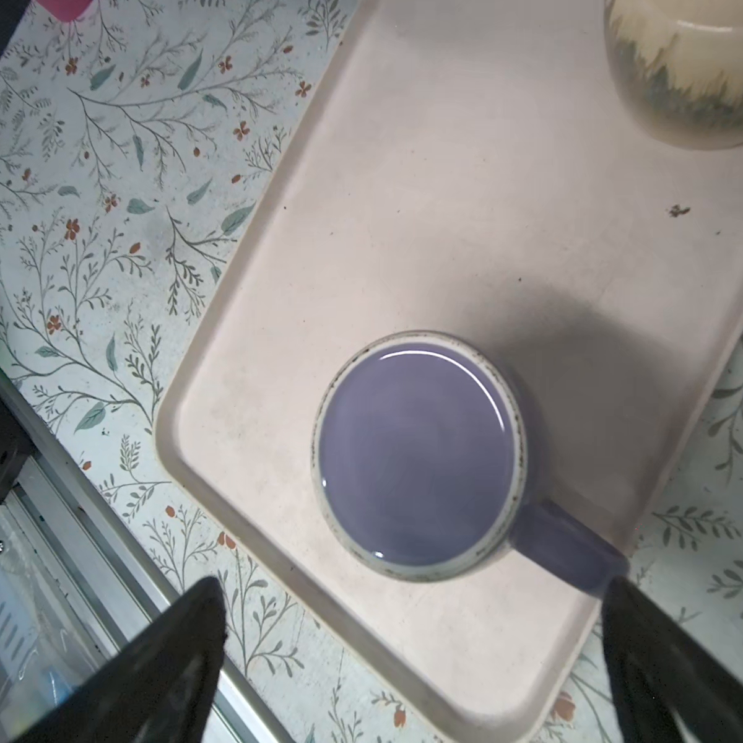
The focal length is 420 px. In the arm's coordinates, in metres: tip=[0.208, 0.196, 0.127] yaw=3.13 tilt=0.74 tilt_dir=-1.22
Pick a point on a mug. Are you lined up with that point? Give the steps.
Mug: at (429, 468)
Where the gripper would land, going straight down: (448, 573)
Gap right in the picture ~ -0.006 m
Gap up in the picture ~ 0.027 m
Picture right, in the arm's axes = (cos(yaw), sin(yaw)) = (cos(3.13), sin(3.13)) = (-1.000, 0.012)
Picture up, in the arm's axes = (-sin(yaw), cos(yaw)) = (-0.012, -1.000)
Move = gap right * picture right + gap up * picture up = -0.006 * (-1.000, 0.012) + 0.027 * (-0.012, -1.000) = (0.006, -0.027) m
New position = tip + move = (0.208, 0.196) + (0.006, -0.027) = (0.214, 0.169) m
Distance to move = sqrt(0.006**2 + (-0.027)**2) = 0.028 m
Lined up (within 0.02 m)? 0.028 >= 0.02, so no
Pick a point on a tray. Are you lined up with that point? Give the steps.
Tray: at (474, 192)
Where the gripper would land, going straight down: (448, 573)
Gap right in the picture ~ -0.004 m
Gap up in the picture ~ 0.166 m
Picture right, in the arm's axes = (cos(yaw), sin(yaw)) = (cos(3.13), sin(3.13)) = (-1.000, 0.012)
Picture up, in the arm's axes = (-sin(yaw), cos(yaw)) = (-0.012, -1.000)
Move = gap right * picture right + gap up * picture up = -0.004 * (-1.000, 0.012) + 0.166 * (-0.012, -1.000) = (0.002, -0.166) m
New position = tip + move = (0.208, 0.196) + (0.002, -0.166) = (0.210, 0.030) m
Distance to move = sqrt(0.002**2 + (-0.166)**2) = 0.166 m
Lined up (within 0.02 m)? 0.166 >= 0.02, so no
